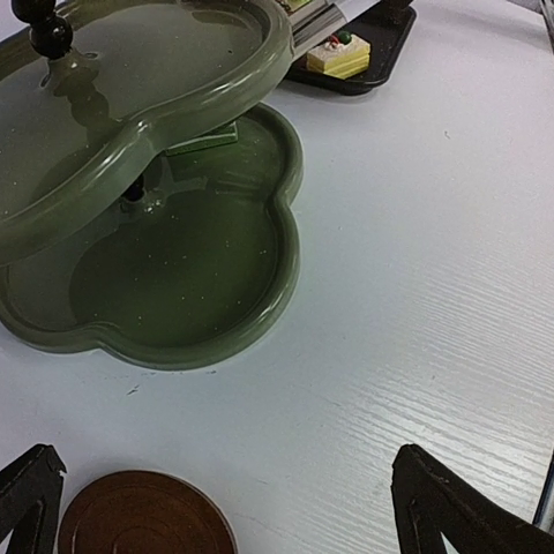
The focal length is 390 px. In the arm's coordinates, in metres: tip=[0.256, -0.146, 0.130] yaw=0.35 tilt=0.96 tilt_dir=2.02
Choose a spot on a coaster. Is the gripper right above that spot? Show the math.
Coaster: at (146, 519)
Where the gripper would land: (259, 473)
Offset right in the picture ≈ -0.065 m
Offset up in the picture ≈ -0.030 m
Picture right, in the arm's axes = (cos(yaw), sin(yaw)) = (cos(0.35), sin(0.35)) = (0.939, 0.343)
Picture up, in the arm's axes = (-sin(yaw), cos(yaw)) = (-0.343, 0.939)
Move = offset right × picture right + offset up × picture up = -0.065 × (0.939, 0.343) + (-0.030) × (-0.343, 0.939) = (-0.051, -0.050) m
Target = tip + move = (0.256, -0.146) + (-0.051, -0.050) = (0.205, -0.196) m
Length of the move = √((-0.051)² + (-0.050)²) = 0.071 m
Lined up (within 0.02 m)? 0.071 ≥ 0.02, so no
